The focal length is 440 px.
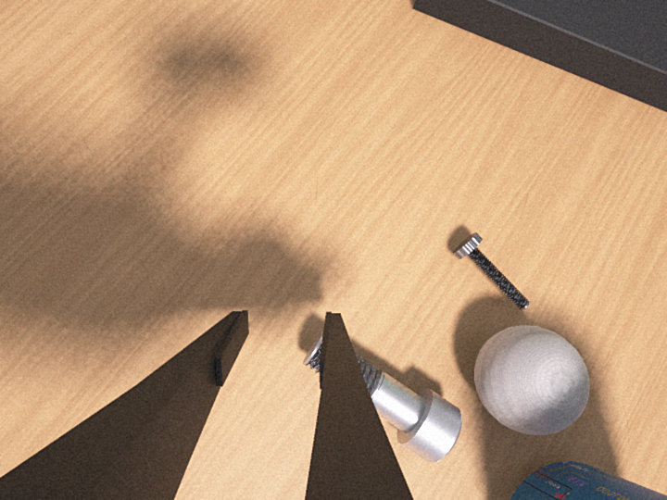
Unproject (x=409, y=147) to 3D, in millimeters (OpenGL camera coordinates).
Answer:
(37, 50, -217)

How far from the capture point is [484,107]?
228mm

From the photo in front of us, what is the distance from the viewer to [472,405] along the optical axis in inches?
7.77

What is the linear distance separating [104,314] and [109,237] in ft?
0.106

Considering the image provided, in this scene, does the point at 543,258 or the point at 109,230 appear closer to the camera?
the point at 109,230

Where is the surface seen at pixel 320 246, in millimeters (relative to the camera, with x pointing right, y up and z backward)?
(-6, 1, -201)

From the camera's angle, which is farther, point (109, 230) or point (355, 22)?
point (355, 22)

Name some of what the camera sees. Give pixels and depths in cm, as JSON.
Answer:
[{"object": "ball", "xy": [532, 380], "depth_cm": 16.2}, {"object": "bolt", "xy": [407, 410], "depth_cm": 17.3}, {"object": "box", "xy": [575, 37], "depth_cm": 21.7}]

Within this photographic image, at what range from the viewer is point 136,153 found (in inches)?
7.74

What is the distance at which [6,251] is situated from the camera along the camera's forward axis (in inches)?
7.12

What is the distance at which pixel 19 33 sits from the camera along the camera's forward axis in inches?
7.84

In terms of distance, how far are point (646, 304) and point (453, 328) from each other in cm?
10.2

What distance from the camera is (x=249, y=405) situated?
0.183 meters

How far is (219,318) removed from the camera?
0.618 ft

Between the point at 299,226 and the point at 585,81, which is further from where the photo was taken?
the point at 585,81

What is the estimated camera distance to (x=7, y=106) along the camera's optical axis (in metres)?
0.192

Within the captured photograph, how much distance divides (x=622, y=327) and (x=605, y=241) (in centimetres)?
4.3

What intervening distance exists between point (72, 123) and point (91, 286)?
73 mm
